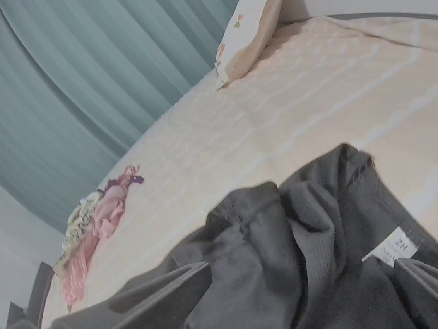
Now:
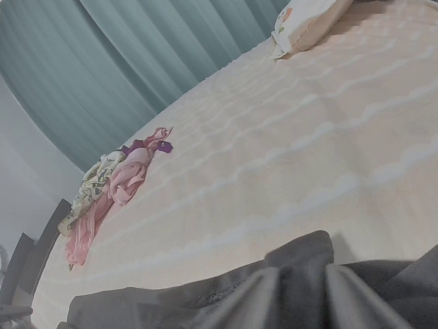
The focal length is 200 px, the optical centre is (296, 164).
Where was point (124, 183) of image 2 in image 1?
[107, 216]
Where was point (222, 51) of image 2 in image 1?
[171, 87]
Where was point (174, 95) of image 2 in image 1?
[133, 137]
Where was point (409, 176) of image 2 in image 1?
[294, 145]
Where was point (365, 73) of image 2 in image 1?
[278, 88]
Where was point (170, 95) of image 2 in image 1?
[129, 137]
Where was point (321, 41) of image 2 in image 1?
[253, 67]
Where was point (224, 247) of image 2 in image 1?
[193, 221]
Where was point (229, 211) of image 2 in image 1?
[194, 200]
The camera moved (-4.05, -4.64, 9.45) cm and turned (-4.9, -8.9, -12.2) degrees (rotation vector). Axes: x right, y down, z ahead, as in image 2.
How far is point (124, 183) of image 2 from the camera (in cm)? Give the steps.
Same point in image 1: (107, 216)
Lens distortion: too large to triangulate
Depth ≈ 37.7 cm
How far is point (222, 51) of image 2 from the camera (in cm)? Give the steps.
Same point in image 1: (171, 87)
Lens distortion: too large to triangulate
Depth ≈ 129.3 cm
